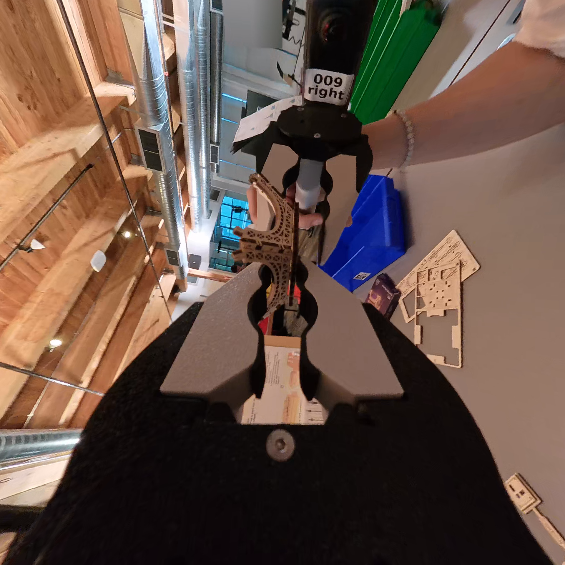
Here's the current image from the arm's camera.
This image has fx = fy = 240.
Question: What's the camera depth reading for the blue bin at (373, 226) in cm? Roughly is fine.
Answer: 68

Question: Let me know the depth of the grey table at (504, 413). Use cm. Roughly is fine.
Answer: 28

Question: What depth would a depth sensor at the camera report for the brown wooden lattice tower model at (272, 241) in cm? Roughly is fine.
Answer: 11

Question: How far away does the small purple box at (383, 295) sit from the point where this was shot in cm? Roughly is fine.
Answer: 53

